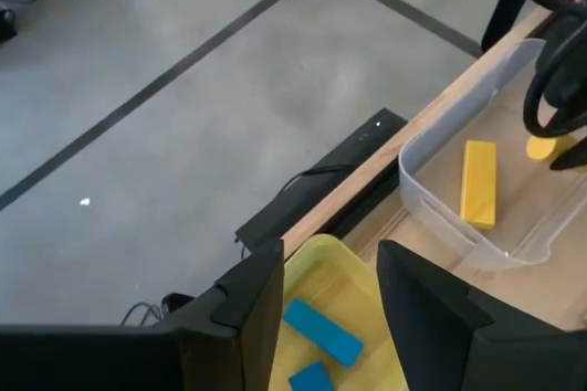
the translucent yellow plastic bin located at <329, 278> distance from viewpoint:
35.0 centimeters
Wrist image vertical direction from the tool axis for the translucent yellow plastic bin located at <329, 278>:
Down
